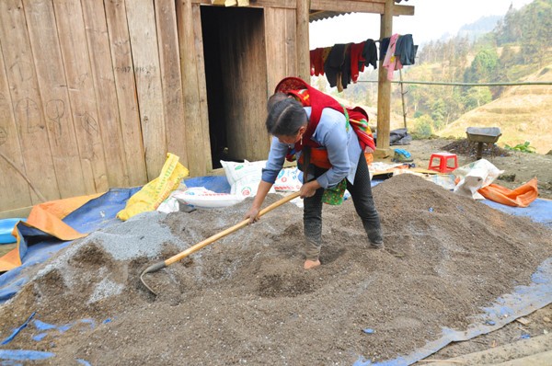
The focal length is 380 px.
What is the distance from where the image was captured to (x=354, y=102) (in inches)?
1185

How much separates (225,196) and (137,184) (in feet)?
3.64

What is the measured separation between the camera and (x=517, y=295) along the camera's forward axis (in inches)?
84.9

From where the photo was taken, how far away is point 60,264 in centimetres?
227

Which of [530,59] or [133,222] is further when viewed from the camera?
[530,59]

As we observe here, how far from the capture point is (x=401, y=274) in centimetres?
222

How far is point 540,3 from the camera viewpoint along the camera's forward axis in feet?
105

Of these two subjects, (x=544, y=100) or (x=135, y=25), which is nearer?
(x=135, y=25)

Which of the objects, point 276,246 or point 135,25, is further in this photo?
point 135,25

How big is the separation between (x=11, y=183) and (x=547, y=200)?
17.0 feet

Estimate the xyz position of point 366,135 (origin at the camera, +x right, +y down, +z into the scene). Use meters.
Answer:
(0.56, -0.29, 2.32)

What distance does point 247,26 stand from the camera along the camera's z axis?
4.87 metres

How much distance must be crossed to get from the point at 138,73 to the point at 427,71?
34.0 m

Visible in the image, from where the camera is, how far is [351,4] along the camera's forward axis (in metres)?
5.42

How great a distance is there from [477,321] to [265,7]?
13.0ft

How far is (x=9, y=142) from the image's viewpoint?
11.2 feet

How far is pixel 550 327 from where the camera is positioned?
6.28 ft

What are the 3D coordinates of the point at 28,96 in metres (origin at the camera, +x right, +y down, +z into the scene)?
(-2.27, -0.79, 3.44)

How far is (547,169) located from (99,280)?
595cm

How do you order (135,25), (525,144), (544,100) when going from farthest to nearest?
(544,100)
(525,144)
(135,25)

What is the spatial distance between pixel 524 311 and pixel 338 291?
39.5 inches

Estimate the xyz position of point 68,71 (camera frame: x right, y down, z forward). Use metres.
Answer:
(-1.97, -1.06, 3.58)

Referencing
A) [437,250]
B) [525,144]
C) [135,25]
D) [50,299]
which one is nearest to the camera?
[50,299]
